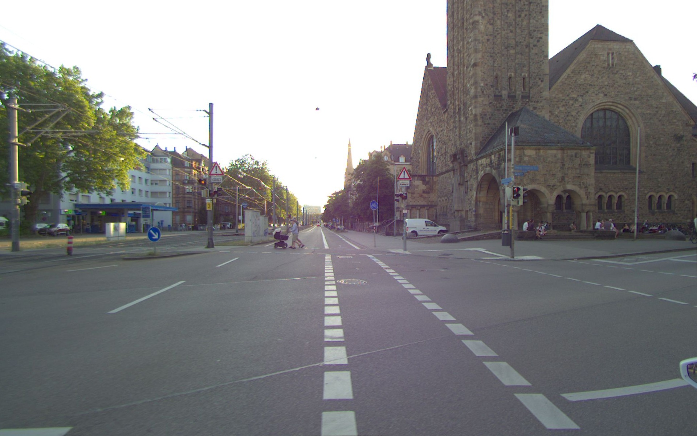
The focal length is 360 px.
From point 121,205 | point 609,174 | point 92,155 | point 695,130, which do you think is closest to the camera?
point 609,174

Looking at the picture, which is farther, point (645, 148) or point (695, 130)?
point (695, 130)

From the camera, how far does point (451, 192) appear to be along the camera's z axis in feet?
118

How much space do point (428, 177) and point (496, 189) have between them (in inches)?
431

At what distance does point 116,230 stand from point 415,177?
3029cm

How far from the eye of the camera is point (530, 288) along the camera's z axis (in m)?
7.66

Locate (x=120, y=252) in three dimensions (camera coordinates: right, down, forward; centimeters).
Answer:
(-1002, 132, 1551)

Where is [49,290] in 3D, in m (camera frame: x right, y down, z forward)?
(-6.00, 1.34, 7.11)

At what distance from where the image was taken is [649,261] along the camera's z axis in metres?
13.0

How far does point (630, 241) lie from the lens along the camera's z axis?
69.7ft

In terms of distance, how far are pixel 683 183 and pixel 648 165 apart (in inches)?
164

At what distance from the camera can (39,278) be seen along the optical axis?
8502 millimetres

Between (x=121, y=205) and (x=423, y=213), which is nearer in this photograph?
(x=423, y=213)

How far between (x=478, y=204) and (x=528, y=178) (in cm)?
584

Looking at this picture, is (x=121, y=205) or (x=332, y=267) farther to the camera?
(x=121, y=205)

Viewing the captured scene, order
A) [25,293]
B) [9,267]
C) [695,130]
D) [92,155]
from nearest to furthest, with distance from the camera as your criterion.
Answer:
[25,293] < [9,267] < [695,130] < [92,155]

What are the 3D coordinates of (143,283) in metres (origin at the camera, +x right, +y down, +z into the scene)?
(-4.66, 1.35, 8.04)

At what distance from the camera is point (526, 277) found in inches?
369

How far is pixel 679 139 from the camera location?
35824 mm

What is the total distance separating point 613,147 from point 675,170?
6.45 m

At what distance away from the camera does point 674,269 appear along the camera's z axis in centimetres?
1084

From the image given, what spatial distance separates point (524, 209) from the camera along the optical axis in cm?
3270

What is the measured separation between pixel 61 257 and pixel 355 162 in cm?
5222
